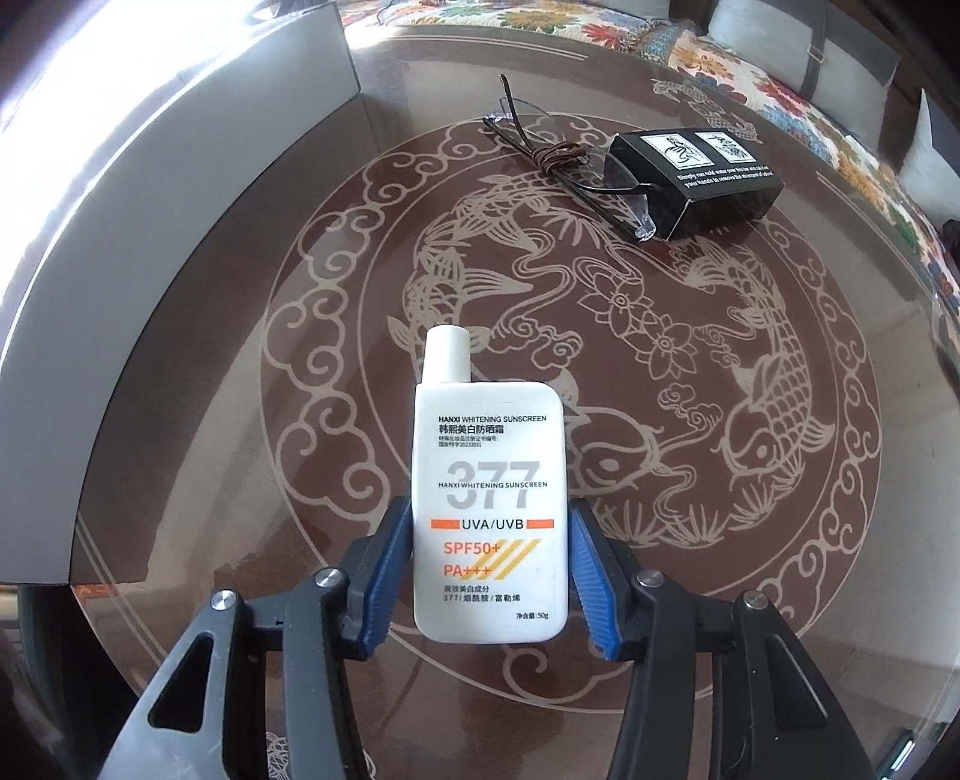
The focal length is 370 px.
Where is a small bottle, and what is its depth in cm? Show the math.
Position in the image: (488, 475)
Opposite edges: (412, 485), (565, 482)
Size in pixels = sqrt((565 - 412)^2 + (485 - 482)^2) = 153 px
True size ≈ 4.5 cm
Distance = focal length * true size / size in pixels = 370 * 4.5 / 153 = 10.9 cm
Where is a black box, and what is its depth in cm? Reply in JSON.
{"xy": [714, 182], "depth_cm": 13.1}
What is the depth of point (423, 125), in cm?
19.2
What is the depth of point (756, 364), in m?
0.143
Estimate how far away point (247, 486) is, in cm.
13.7
